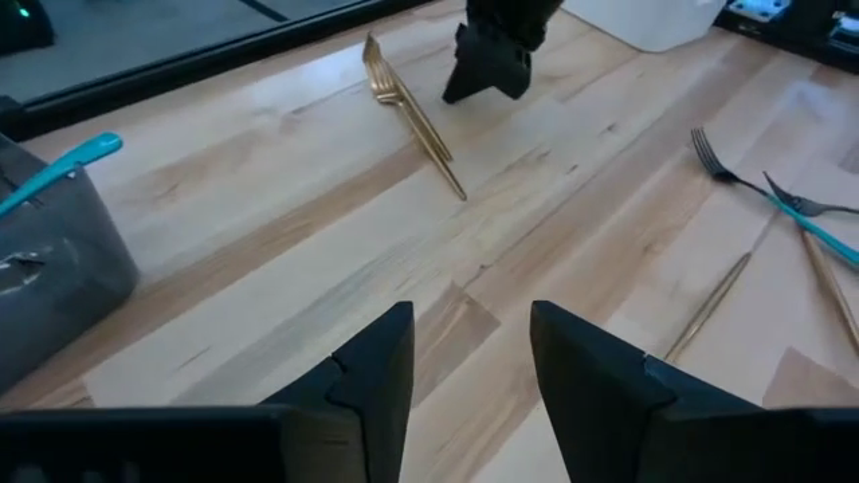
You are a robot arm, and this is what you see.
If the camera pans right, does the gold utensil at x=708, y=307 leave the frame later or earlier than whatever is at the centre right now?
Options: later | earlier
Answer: later
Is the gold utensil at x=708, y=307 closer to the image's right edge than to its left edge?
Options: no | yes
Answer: yes
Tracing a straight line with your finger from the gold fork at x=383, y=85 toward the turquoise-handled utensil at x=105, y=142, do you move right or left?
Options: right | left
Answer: left
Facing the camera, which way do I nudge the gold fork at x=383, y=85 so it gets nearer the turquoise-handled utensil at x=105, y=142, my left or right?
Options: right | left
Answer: right
